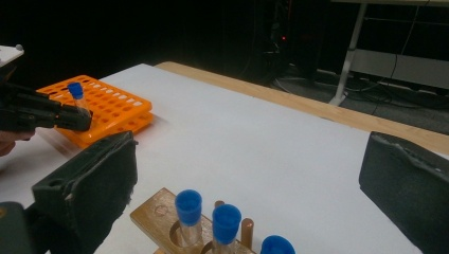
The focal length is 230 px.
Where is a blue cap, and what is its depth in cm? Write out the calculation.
Pixel: (227, 215)
Endpoints: (213, 224), (238, 224)
Apparent size = 238 - 213 = 25 px
Real size ≈ 1.4 cm
Depth = focal length * real size / apparent size = 230 * 1.4 / 25 = 12.9 cm
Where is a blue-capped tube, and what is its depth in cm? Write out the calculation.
Pixel: (187, 200)
Endpoints: (179, 218), (200, 218)
Apparent size = 200 - 179 = 21 px
Real size ≈ 1.3 cm
Depth = focal length * real size / apparent size = 230 * 1.3 / 21 = 14.2 cm
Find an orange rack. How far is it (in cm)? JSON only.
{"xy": [121, 109], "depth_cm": 38.8}
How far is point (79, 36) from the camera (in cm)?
110.5
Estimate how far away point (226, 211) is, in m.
0.132
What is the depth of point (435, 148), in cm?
37.7
